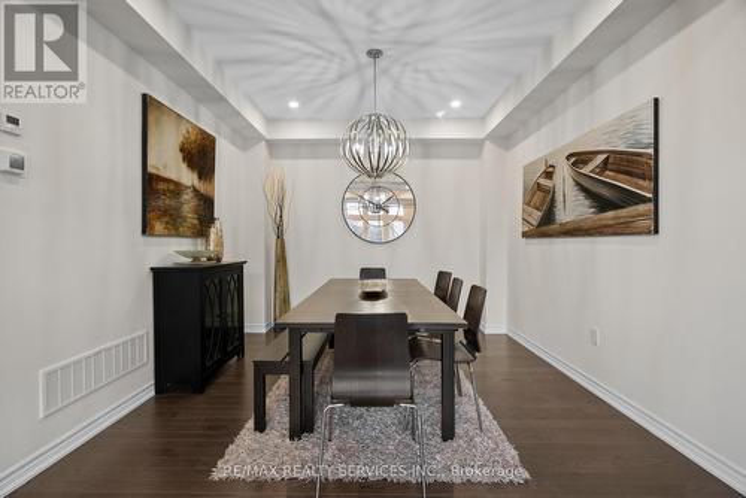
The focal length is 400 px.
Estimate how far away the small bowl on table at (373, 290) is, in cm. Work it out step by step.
Opposite edges: (359, 289), (386, 289)
Real size: about 20.8 cm
Size in the image = 386 - 359 = 27 px
Distance from the camera = focal length * real size / size in the image = 400 * 20.8 / 27 = 308.1 cm
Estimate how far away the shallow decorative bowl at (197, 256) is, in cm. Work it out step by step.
Opposite edges: (177, 254), (219, 254)
Real size: about 36.1 cm
Size in the image = 219 - 177 = 42 px
Distance from the camera = focal length * real size / size in the image = 400 * 36.1 / 42 = 343.8 cm
